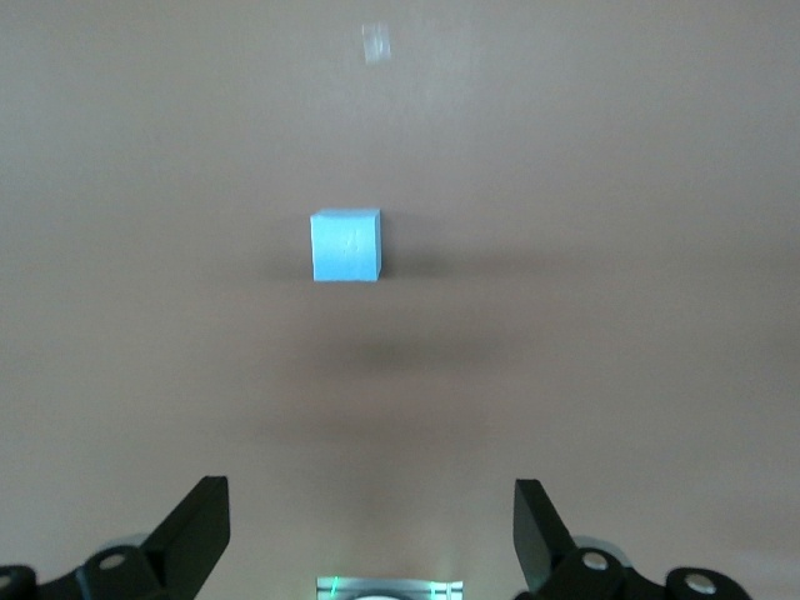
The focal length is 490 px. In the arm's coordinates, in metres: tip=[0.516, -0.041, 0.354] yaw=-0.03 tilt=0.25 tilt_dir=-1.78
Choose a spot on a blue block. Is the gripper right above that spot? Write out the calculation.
Blue block: pixel (345, 234)
Spot straight below the gripper: (409, 252)
Gap right in the image ≈ -0.056 m
Gap up in the image ≈ 0.029 m
Image right, in the arm's axes = (cos(yaw), sin(yaw)) = (cos(-0.03), sin(-0.03)) = (1.000, -0.030)
Image up, in the arm's axes = (-sin(yaw), cos(yaw)) = (0.030, 1.000)
Move = gap right × image right + gap up × image up = -0.056 × (1.000, -0.030) + 0.029 × (0.030, 1.000) = (-0.055, 0.031) m
New position = tip + move = (0.516, -0.041) + (-0.055, 0.031) = (0.461, -0.010) m
Distance to move = √((-0.055)² + 0.031²) = 0.063 m
Lined up (within 0.02 m)? 0.063 ≥ 0.02, so no
